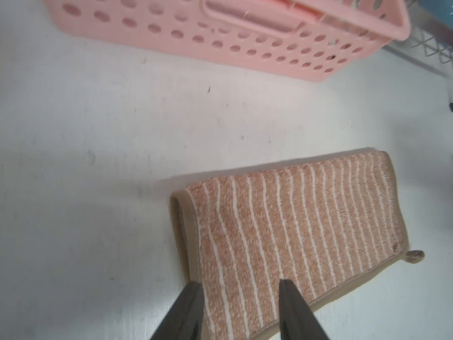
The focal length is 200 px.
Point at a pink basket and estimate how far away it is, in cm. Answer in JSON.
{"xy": [293, 25], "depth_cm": 14.6}
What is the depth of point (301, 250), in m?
0.184
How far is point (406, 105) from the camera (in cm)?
32.3
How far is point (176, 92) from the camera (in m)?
0.170
